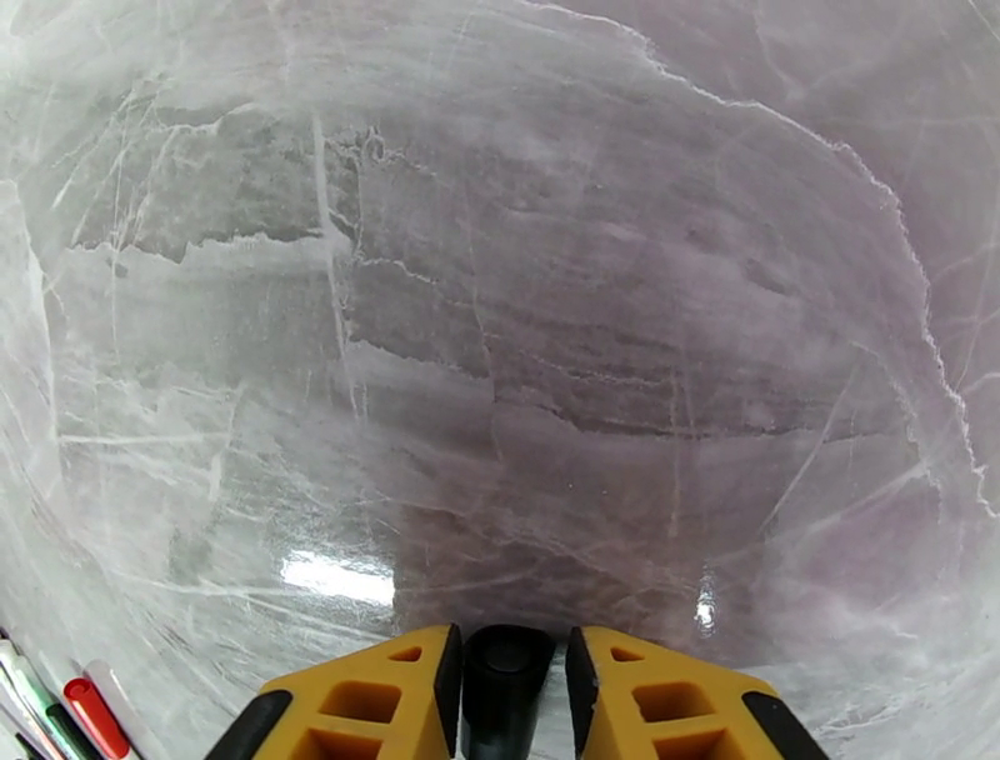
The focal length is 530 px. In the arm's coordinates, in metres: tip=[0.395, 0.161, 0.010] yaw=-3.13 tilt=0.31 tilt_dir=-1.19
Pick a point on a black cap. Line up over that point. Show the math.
Black cap: at (508, 658)
Going straight down, the gripper lands at: (526, 645)
Gap right in the picture ≈ -0.002 m
Gap up in the picture ≈ 0.004 m
Picture right, in the arm's axes = (cos(yaw), sin(yaw)) = (cos(-3.13), sin(-3.13)) = (-1.000, -0.012)
Picture up, in the arm's axes = (-sin(yaw), cos(yaw)) = (0.012, -1.000)
Move = gap right × picture right + gap up × picture up = -0.002 × (-1.000, -0.012) + 0.004 × (0.012, -1.000) = (0.002, -0.004) m
New position = tip + move = (0.395, 0.161) + (0.002, -0.004) = (0.397, 0.157) m
Distance to move = √(0.002² + (-0.004)²) = 0.004 m
Lined up before moving (within 0.02 m)? 0.004 < 0.02, so yes
